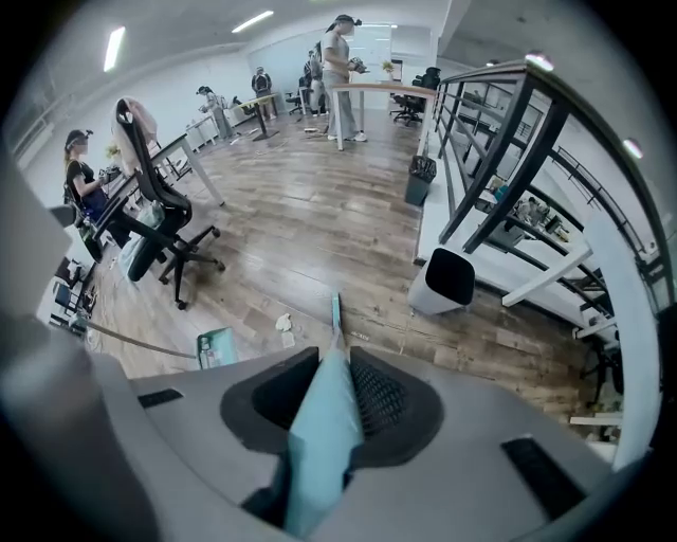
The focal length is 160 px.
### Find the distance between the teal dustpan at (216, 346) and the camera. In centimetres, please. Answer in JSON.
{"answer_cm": 72.0}

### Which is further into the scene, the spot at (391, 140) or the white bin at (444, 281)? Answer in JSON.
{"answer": "spot at (391, 140)"}

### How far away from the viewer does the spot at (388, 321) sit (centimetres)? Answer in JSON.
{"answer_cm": 75.1}

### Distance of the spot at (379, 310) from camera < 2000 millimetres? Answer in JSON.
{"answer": true}

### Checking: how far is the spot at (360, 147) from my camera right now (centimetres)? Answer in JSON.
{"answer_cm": 170.5}

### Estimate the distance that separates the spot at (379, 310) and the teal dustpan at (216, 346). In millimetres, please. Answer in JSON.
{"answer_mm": 918}

